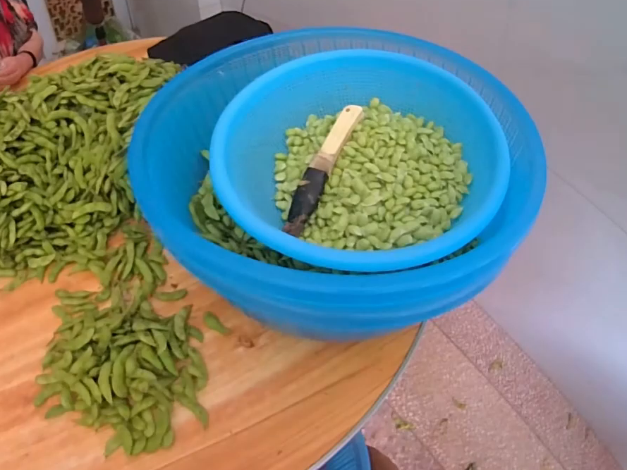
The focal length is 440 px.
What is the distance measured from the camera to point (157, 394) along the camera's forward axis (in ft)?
1.295

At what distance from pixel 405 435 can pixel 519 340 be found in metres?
0.562

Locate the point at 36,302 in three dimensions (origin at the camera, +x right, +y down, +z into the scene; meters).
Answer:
(-0.346, 0.088, 0.465)

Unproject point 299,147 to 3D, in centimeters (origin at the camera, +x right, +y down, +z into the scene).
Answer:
(-1.4, -10.1, 50.3)

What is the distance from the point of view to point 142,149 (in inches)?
15.38

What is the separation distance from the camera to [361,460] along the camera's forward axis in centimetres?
50.1

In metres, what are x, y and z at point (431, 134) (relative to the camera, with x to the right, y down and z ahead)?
(0.139, -0.111, 0.473)

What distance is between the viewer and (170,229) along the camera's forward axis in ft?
1.114

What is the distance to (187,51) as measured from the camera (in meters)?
0.923

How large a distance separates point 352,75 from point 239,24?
1.967ft

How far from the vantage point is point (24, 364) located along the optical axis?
1.324 ft

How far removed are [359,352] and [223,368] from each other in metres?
0.148

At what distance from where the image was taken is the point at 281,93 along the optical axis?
489mm

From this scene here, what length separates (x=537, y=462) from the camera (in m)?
1.102

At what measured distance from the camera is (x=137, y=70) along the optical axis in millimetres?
590
